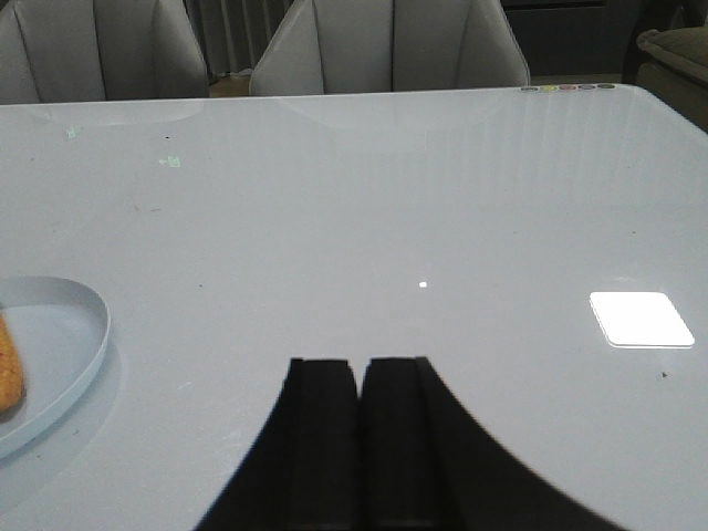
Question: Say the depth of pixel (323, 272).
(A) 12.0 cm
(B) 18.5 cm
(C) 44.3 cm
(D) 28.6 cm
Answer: (C)

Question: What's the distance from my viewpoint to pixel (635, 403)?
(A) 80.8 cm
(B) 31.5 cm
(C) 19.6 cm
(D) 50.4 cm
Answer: (B)

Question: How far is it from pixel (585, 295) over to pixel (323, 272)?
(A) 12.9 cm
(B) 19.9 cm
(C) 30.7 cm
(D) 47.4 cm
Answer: (B)

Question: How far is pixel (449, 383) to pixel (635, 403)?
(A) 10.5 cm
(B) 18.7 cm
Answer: (A)

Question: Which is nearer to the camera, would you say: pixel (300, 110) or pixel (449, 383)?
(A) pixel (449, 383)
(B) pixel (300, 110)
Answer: (A)

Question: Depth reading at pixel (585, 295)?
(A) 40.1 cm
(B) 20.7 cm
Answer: (A)

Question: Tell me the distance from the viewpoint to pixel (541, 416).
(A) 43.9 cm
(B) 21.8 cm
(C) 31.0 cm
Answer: (C)

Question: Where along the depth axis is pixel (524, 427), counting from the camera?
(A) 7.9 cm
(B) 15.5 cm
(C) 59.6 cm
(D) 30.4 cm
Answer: (D)

